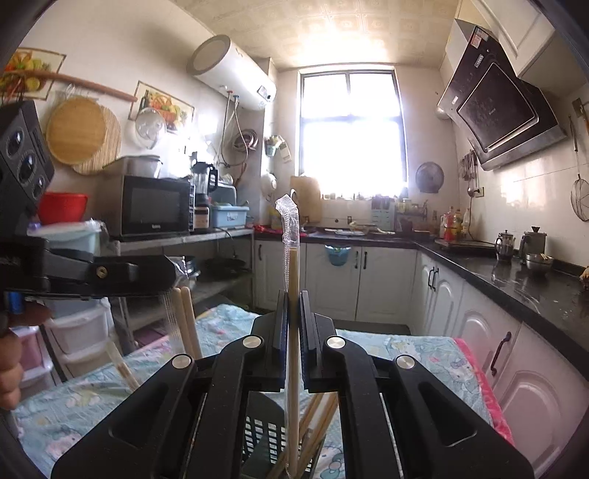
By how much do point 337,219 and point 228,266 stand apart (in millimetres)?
1099

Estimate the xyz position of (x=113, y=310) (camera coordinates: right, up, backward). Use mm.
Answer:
(-853, -325, -788)

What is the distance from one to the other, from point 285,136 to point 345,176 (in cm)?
76.4

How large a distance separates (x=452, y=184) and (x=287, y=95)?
1.981 metres

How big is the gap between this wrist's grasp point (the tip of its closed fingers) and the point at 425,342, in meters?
0.544

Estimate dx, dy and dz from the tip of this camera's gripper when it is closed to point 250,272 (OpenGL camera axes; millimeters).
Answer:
(-333, -197, -1600)

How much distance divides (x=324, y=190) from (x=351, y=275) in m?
0.976

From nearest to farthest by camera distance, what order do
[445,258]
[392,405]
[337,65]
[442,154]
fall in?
[392,405] → [445,258] → [442,154] → [337,65]

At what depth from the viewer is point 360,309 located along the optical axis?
5.211 ft

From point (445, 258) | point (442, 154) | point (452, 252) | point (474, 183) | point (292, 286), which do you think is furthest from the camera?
point (442, 154)

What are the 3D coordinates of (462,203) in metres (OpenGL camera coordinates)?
(1.527, 0.352, -1.589)

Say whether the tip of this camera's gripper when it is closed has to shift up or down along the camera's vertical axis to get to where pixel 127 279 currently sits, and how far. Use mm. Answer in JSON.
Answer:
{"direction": "up", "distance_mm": 20}

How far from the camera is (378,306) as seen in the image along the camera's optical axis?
5.052 feet

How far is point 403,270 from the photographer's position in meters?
1.455

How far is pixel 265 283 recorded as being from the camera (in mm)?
1799

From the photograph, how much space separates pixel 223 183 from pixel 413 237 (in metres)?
1.577

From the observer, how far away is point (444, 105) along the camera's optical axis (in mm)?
1073

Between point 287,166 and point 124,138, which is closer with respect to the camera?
point 124,138

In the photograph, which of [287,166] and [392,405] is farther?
[287,166]

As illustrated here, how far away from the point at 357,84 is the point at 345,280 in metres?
2.122

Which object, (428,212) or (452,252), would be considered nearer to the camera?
(452,252)

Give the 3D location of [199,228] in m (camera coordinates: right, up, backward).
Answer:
(-0.544, 0.083, -1.242)

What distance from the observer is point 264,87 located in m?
1.658

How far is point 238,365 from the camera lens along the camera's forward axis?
0.215 feet

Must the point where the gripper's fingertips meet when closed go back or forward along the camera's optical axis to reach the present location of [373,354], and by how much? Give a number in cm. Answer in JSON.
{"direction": "forward", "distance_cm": 33.3}

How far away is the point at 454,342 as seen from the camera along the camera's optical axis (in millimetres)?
448

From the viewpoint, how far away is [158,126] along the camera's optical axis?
3.510ft
